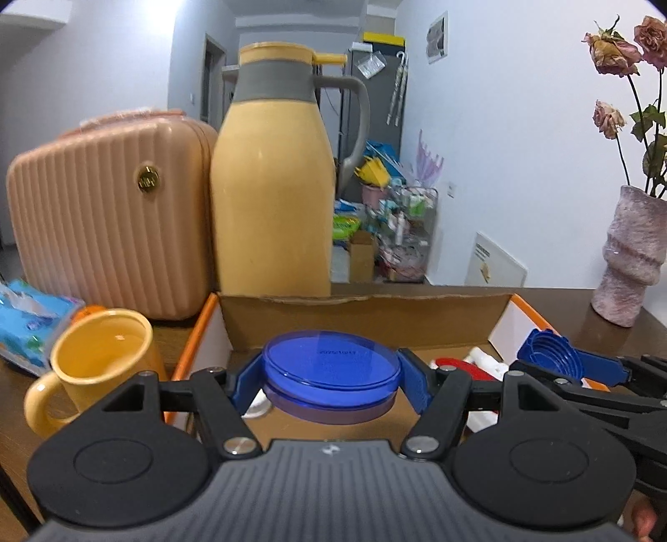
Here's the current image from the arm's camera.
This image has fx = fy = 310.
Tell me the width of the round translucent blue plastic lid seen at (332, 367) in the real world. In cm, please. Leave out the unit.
6
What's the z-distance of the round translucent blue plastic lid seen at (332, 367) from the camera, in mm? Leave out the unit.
130
